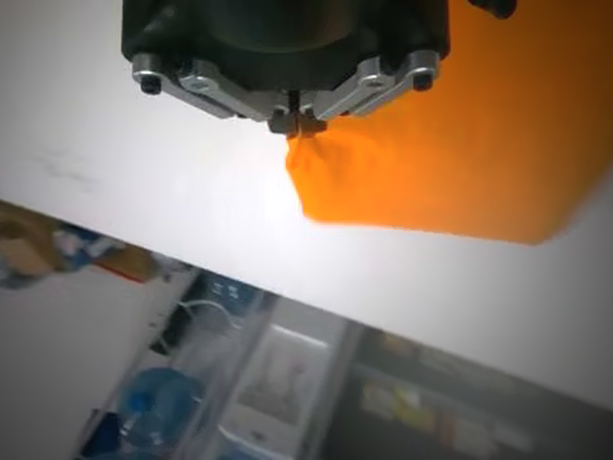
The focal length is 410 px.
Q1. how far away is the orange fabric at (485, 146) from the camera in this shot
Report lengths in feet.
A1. About 1 ft.

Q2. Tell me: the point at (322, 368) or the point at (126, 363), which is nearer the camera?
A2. The point at (322, 368).

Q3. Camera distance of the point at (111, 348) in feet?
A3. About 7 ft.

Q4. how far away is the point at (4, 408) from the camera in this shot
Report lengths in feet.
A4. About 6 ft.

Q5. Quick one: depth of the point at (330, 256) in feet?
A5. About 2 ft.

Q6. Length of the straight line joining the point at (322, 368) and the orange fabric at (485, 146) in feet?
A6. About 5 ft.

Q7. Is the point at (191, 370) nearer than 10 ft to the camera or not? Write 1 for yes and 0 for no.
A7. 1

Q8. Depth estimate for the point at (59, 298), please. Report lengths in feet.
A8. About 7 ft.

